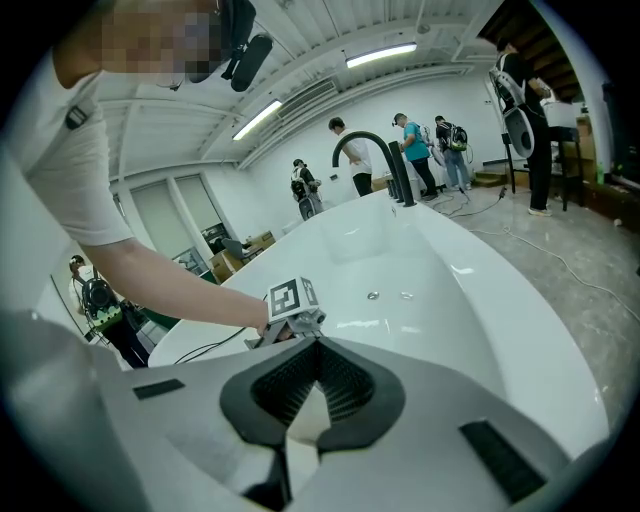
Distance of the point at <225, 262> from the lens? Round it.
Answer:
88 in.
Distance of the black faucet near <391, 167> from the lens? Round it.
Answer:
17 in.
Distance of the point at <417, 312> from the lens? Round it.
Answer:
22 in.
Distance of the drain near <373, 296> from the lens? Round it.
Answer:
32 in.
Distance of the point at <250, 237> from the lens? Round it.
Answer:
134 in.
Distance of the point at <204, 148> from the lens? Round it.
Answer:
85 in.
